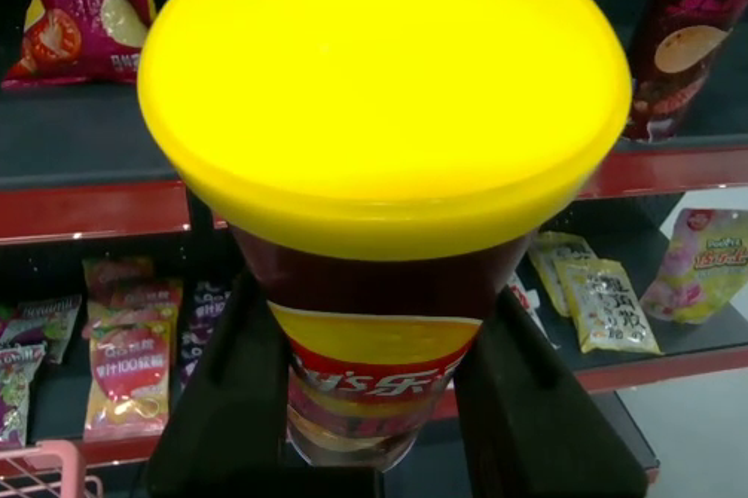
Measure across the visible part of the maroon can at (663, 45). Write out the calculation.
Actual span ≈ 6.5 cm
Edge pixels: (636, 30), (708, 70)
Span in the image = √((708 - 636)² + (70 - 30)²) = 82 px
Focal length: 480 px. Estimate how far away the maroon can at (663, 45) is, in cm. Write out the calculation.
Depth = focal length × actual span / span in the image = 480 × 6.5 / 82 = 38.0 cm
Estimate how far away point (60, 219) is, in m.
0.366
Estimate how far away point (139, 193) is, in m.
0.368
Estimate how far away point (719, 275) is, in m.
0.773
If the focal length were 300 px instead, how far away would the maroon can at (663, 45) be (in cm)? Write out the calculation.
Depth = focal length × actual span / span in the image = 300 × 6.5 / 82 = 23.8 cm
